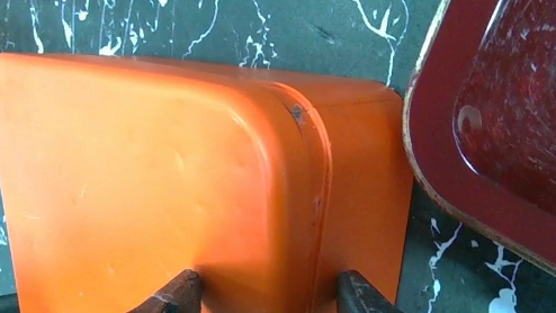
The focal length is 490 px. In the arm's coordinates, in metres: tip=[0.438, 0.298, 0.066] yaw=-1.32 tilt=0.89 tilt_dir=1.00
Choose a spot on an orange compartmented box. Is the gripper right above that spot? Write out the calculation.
Orange compartmented box: pixel (222, 170)
Going straight down, the gripper lands at: (269, 281)
Offset right in the image ~ 0.001 m
Offset up in the image ~ 0.037 m
Image right, in the arm's axes = (cos(yaw), sin(yaw)) = (cos(-1.32), sin(-1.32)) = (0.248, -0.969)
Image up, in the arm's axes = (-sin(yaw), cos(yaw)) = (0.969, 0.248)
Move = offset right * image right + offset up * image up = 0.001 * (0.248, -0.969) + 0.037 * (0.969, 0.248) = (0.036, 0.008) m
Goal = tip + move = (0.438, 0.298) + (0.036, 0.008) = (0.474, 0.306) m
Length of the move = sqrt(0.036**2 + 0.008**2) = 0.037 m
Lined up (within 0.02 m)? 0.037 >= 0.02, so no
